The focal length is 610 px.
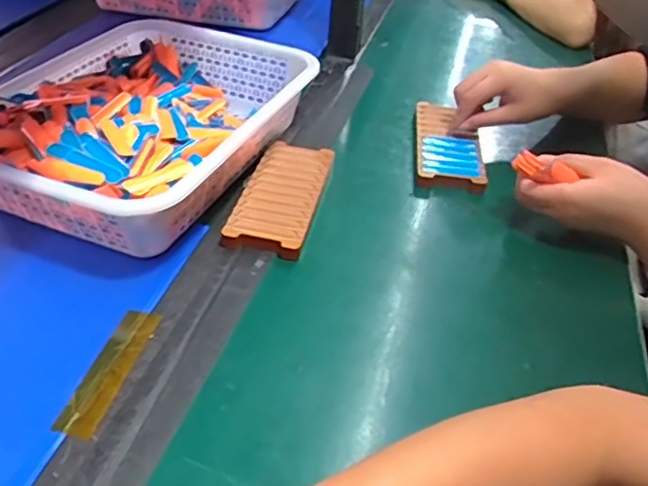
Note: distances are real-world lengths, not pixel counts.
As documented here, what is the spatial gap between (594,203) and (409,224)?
0.547 ft

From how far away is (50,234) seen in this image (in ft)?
1.788

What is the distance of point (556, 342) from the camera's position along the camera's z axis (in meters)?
0.515

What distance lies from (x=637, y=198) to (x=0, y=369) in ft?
1.798

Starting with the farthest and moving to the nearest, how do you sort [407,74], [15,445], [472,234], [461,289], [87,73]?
[407,74]
[87,73]
[472,234]
[461,289]
[15,445]

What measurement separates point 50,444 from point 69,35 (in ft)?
2.430

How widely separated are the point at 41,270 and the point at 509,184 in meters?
0.470

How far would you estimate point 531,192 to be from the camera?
0.588m

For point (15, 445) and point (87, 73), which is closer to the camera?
point (15, 445)

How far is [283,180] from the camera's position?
0.623m

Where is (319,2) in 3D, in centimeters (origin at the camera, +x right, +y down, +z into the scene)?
(-0.8, -42.1, 106.9)

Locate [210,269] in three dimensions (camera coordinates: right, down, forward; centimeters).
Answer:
(-9.9, 2.3, 53.0)

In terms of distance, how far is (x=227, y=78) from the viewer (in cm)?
75.4

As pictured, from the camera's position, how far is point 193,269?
1.725 ft

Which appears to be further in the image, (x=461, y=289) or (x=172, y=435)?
(x=461, y=289)

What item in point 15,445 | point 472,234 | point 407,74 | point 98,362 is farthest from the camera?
point 407,74

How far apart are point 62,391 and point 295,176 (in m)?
0.308

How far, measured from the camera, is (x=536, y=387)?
0.470m

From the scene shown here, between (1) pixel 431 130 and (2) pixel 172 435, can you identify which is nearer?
(2) pixel 172 435

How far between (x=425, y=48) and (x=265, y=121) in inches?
17.00

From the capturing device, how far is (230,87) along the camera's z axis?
75.7 centimetres

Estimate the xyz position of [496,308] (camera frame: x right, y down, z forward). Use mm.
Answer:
(150, 56, 533)

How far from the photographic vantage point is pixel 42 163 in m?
0.498
